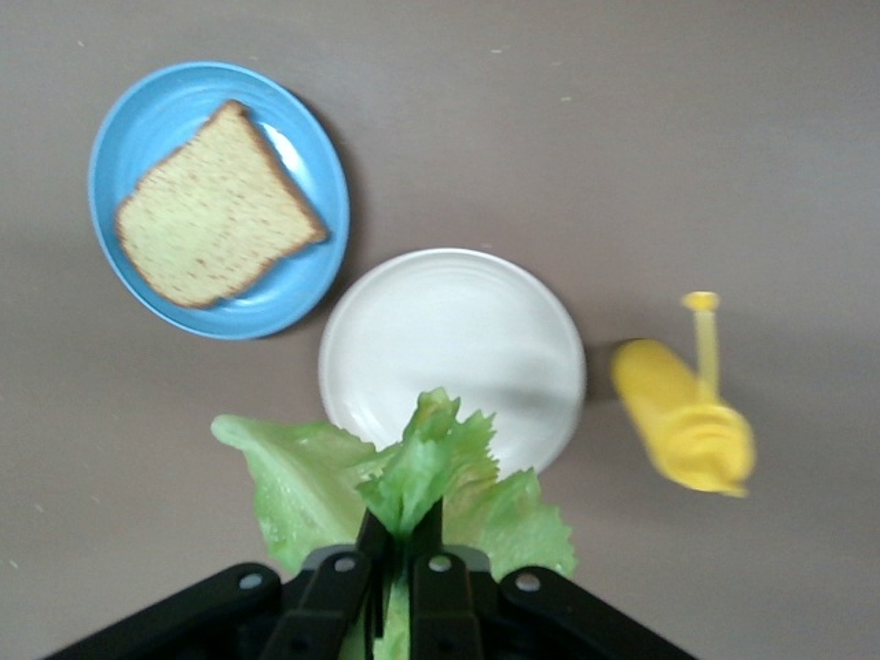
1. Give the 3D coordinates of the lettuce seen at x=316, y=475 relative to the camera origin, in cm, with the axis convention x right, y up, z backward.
-3.7, -4.2, -15.5
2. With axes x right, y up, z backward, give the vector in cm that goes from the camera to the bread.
-16.7, 8.9, -39.4
